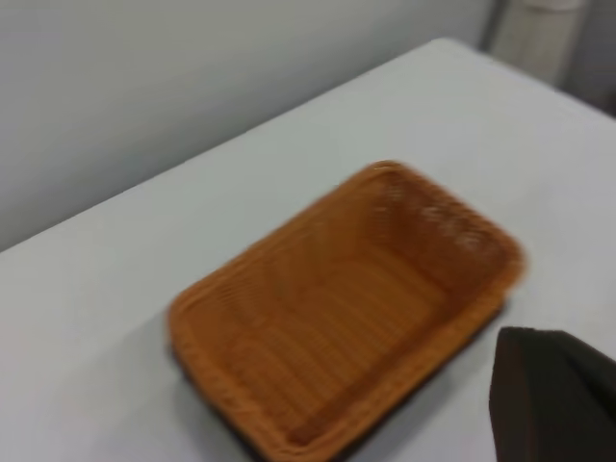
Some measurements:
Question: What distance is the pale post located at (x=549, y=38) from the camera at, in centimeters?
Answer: About 112.9cm

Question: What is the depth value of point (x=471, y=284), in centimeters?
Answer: About 60.9cm

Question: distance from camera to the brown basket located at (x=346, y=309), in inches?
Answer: About 24.2in

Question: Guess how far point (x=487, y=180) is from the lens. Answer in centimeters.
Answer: About 78.4cm

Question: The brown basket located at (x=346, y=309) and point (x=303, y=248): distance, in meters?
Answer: About 0.079m

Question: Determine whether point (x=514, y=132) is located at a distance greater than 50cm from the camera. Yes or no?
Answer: Yes

